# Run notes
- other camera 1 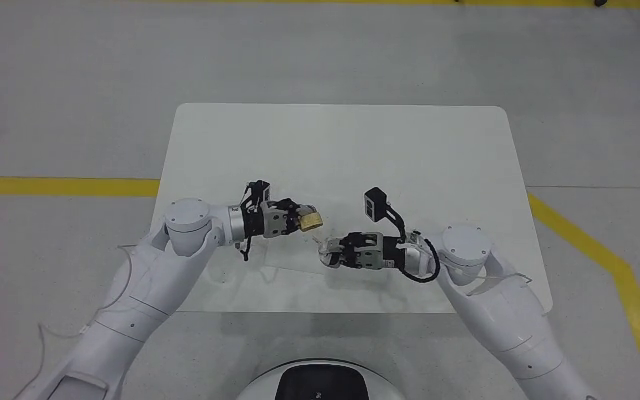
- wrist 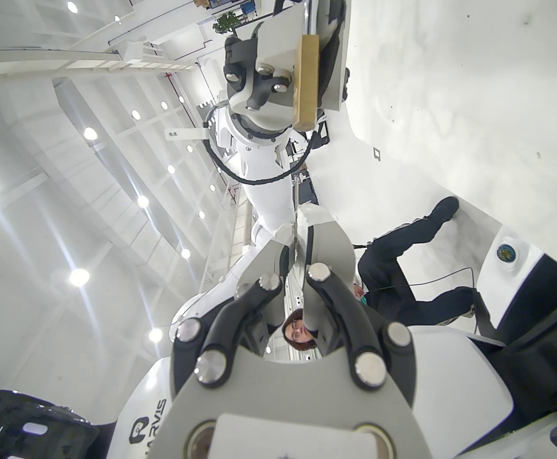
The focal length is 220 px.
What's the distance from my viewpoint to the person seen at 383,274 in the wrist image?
about 122.2 centimeters
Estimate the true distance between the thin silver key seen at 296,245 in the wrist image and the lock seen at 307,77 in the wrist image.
about 7.8 centimeters
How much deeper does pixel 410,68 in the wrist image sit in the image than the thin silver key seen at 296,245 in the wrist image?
about 11.7 centimeters
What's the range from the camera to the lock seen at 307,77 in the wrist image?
about 8.9 centimeters
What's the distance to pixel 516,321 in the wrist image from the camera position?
about 56.3 centimeters
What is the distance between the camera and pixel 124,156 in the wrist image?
about 362.2 centimeters
